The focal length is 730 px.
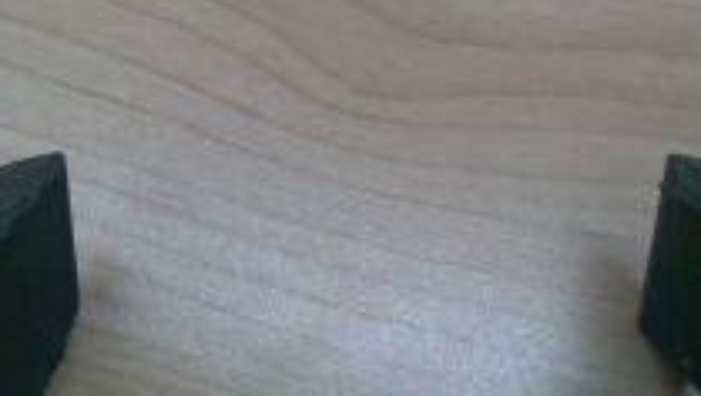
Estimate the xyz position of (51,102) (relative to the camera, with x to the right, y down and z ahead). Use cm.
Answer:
(-4.8, -1.5, 11.3)

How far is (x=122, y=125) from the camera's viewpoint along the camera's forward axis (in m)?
0.112

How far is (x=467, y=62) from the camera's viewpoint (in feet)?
0.399

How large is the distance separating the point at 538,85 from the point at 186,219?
0.198 ft

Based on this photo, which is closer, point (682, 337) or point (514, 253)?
point (682, 337)

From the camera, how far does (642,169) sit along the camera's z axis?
0.115 m

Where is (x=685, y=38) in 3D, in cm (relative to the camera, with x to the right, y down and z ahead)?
(5.7, -2.7, 12.6)

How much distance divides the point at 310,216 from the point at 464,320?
1.04 inches

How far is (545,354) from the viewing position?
0.102 m

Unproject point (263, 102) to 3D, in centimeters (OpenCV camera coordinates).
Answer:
(-1.4, -1.5, 11.6)

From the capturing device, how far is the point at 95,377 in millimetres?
96

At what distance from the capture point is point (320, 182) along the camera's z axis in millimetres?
110

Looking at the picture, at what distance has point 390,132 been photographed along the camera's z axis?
0.377 ft

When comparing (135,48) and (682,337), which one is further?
(135,48)

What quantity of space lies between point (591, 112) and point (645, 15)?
24 mm

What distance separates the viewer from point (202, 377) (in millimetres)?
98

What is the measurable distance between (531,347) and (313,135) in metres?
0.044

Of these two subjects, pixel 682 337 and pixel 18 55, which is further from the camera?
pixel 18 55

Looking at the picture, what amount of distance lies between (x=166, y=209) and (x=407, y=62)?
46mm

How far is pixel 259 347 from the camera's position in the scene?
10.0 centimetres
